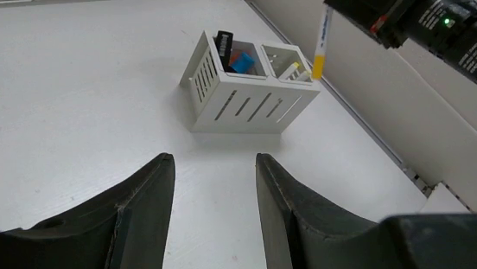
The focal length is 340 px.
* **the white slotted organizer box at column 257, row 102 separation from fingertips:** 0.401 m
